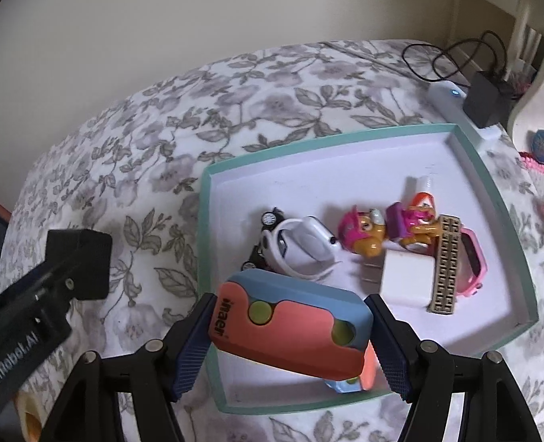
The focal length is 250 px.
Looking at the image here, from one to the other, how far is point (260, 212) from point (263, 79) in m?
0.245

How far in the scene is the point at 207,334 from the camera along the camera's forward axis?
9.7 cm

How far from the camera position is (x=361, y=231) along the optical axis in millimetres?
178

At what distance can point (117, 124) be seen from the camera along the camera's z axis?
426mm

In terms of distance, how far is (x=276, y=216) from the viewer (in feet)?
0.668

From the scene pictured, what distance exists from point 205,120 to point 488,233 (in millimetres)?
389

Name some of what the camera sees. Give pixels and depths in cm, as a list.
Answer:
- white toy car [304,245]: 20.0 cm
- white charger block [406,279]: 16.1 cm
- pink watch [474,261]: 16.3 cm

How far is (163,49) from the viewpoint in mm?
402

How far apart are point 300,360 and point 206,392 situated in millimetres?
155

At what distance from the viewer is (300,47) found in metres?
0.391

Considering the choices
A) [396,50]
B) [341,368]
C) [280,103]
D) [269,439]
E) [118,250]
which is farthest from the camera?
[396,50]

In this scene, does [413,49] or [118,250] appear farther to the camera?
[413,49]

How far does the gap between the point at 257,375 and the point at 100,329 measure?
8.32 inches

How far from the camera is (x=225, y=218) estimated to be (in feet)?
0.829

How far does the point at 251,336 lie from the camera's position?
9.5cm

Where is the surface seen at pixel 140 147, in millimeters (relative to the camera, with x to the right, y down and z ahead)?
(-216, -122, 351)

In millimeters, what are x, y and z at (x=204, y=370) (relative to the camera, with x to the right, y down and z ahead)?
(-65, 137, 192)
